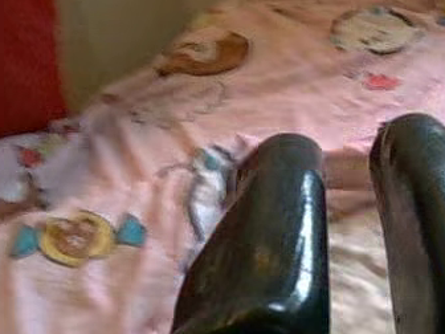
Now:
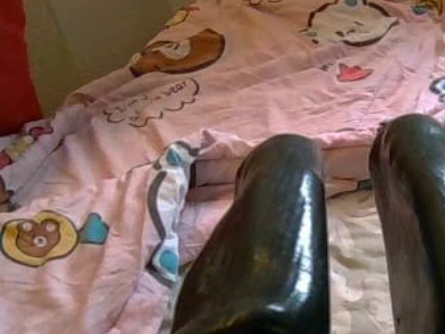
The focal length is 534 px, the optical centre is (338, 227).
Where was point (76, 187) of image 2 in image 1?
[108, 188]
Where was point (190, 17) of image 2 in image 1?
[215, 20]
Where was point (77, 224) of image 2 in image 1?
[114, 225]
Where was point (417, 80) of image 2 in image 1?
[444, 91]
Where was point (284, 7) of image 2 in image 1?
[308, 13]
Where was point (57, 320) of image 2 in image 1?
[96, 321]
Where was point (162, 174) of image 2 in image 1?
[198, 177]
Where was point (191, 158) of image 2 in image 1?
[229, 163]
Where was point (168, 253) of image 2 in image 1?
hidden
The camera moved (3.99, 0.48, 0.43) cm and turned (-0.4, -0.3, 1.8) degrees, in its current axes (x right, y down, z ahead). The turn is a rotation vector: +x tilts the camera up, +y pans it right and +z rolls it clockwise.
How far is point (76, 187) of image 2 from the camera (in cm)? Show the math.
Same point in image 1: (108, 188)
Lens distortion: small
With the camera's turn undone = (108, 188) rotated by (0.4, 0.3, -1.8) degrees = (110, 192)
Parallax in x = 110 - 76 = 34 px
Pixels from centre = 110 - 338 = -228 px
Depth = (focal length × move right - pixels from centre × move ahead) / parallax = (534 × 3.99 - (-228) × 0.43) / 34 = (2130.66 - (-98.04)) / 34 = 2228.7 / 34 = 65.5 cm
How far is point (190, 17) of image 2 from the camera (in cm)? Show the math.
Same point in image 1: (215, 20)
Lens distortion: small
With the camera's turn undone = (215, 20) rotated by (0.4, 0.3, -1.8) degrees = (211, 20)
Parallax in x = 211 - 190 = 21 px
Pixels from centre = 211 - 338 = -127 px
Depth = (focal length × move right - pixels from centre × move ahead) / parallax = (534 × 3.99 - (-127) × 0.43) / 21 = (2130.66 - (-54.61)) / 21 = 2185.27 / 21 = 104.1 cm
